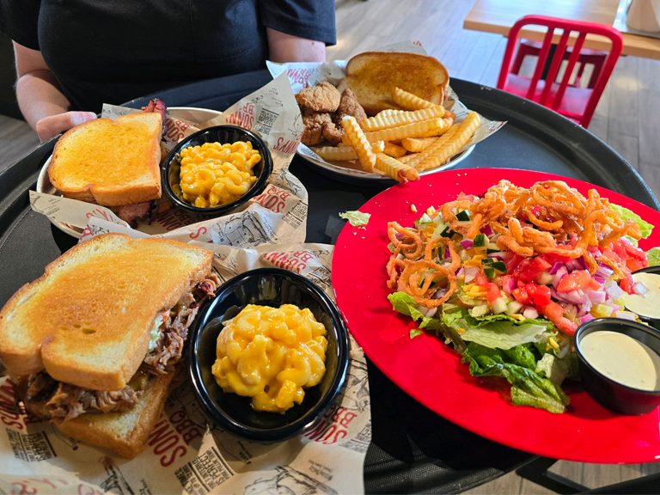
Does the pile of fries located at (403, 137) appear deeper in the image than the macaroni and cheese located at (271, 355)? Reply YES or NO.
YES
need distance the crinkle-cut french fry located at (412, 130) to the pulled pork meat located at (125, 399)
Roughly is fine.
32 cm
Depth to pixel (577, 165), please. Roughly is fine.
55 cm
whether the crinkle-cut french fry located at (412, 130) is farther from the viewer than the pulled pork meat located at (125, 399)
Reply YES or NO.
YES
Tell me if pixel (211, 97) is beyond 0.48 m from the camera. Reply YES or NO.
YES
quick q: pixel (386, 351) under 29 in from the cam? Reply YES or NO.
YES
